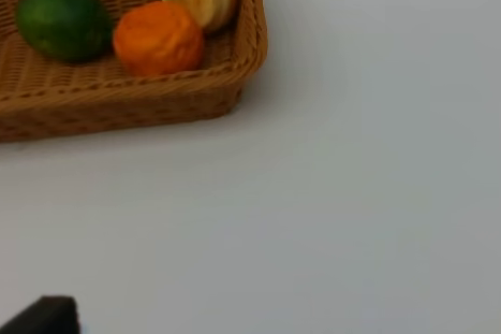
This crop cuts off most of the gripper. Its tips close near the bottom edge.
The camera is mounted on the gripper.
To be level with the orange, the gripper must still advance 42.9 centimetres.
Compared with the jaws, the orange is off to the left.
